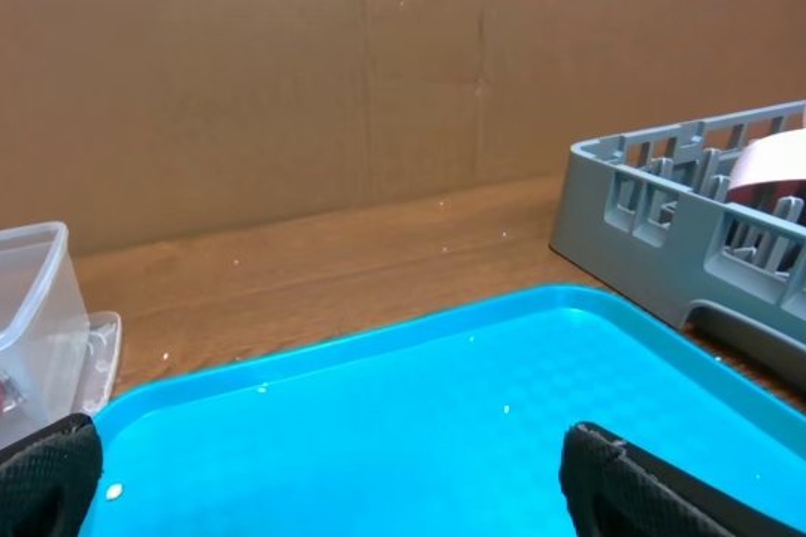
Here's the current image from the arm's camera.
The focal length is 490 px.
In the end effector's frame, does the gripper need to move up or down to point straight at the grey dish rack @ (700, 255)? down
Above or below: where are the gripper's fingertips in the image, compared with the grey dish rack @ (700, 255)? below
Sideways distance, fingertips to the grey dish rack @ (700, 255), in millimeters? right: 264 millimeters
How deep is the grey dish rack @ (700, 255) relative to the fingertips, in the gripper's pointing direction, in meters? 0.243 meters
